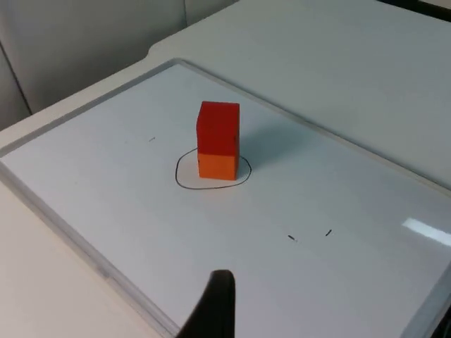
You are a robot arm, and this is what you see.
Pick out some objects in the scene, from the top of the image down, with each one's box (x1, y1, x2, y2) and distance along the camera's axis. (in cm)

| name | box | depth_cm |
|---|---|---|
| whiteboard | [0, 61, 451, 338] | 52.7 |
| red block | [197, 101, 240, 156] | 53.2 |
| orange block | [197, 153, 239, 180] | 58.0 |

